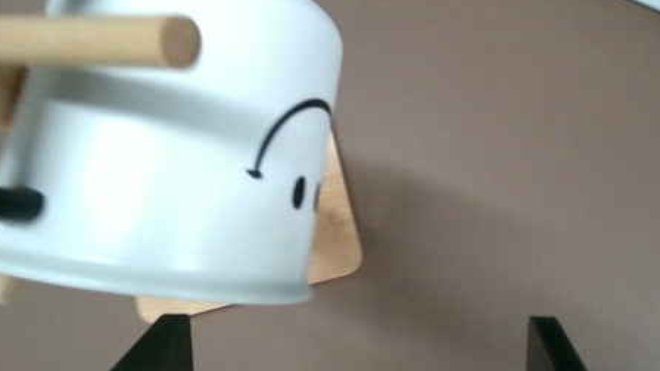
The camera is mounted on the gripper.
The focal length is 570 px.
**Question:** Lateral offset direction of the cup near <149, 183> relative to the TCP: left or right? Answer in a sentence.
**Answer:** Horizontally, the cup near <149, 183> is offset from the gripper to the left.

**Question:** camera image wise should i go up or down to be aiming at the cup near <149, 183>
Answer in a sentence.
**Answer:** As shown by the wrist cam, the gripper reaches the cup near <149, 183> in aim by moving up.

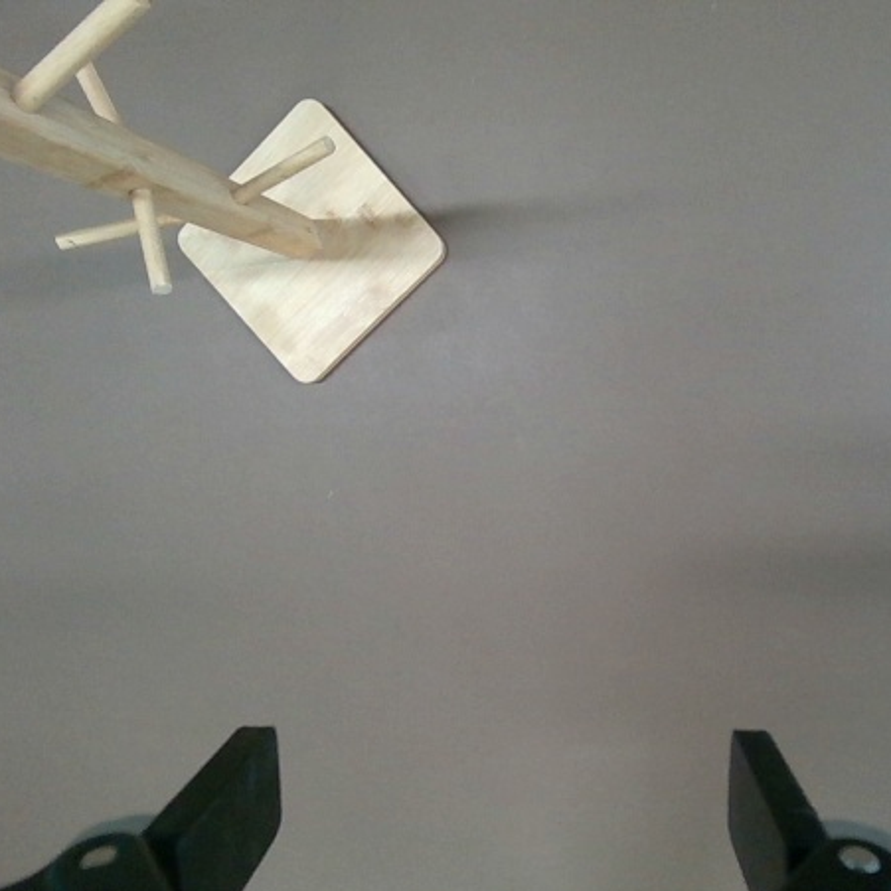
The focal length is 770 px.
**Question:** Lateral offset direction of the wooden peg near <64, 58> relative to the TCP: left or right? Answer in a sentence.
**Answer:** Horizontally, the wooden peg near <64, 58> is offset from the gripper to the left.

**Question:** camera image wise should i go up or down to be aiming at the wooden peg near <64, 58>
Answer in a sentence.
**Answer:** As shown by the wrist cam, the gripper reaches the wooden peg near <64, 58> in aim by moving up.

